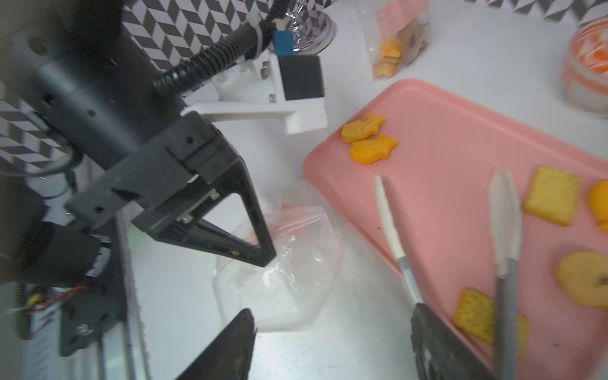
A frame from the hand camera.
the pink tray located at <457, 139> lateral offset from the jaws: 6.8in to the right
forward reach from fingertips to the pink tray located at <457, 139>: 8.3in
